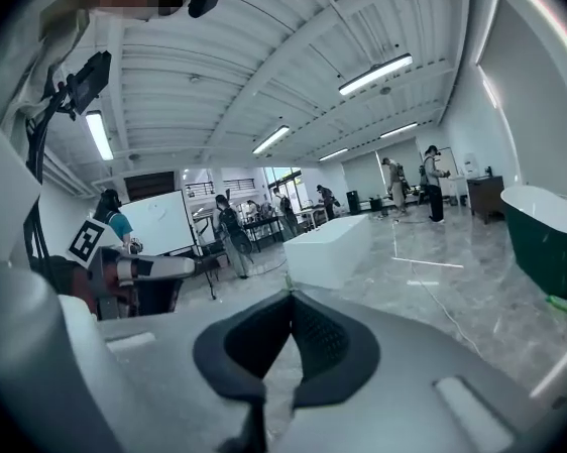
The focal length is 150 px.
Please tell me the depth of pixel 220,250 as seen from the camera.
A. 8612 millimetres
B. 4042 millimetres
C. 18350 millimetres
B
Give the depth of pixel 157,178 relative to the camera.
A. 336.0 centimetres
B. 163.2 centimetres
A
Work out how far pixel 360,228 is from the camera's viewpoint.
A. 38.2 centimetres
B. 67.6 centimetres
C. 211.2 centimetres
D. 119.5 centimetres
C
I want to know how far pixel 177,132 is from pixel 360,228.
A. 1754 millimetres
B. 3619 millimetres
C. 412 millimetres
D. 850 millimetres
B
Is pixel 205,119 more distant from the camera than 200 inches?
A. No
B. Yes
A
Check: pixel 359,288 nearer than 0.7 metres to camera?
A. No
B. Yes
A
